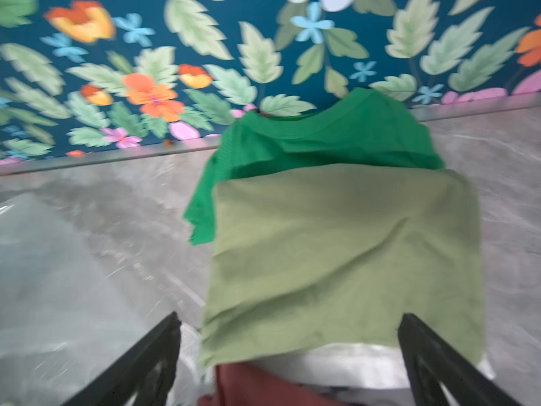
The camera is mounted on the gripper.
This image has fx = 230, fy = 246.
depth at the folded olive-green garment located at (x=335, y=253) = 204 millimetres
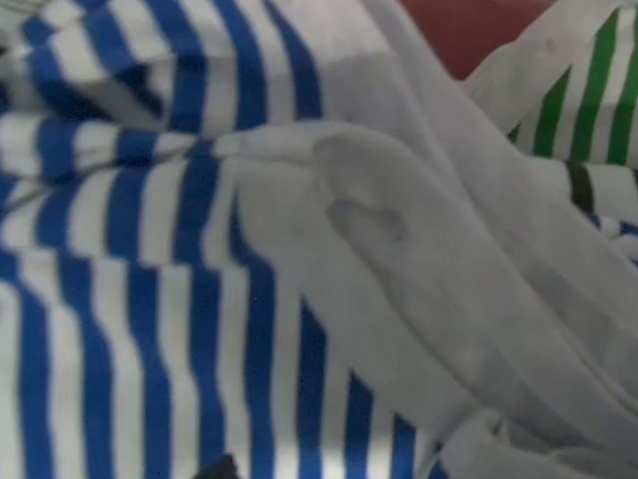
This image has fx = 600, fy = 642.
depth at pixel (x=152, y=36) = 110 millimetres
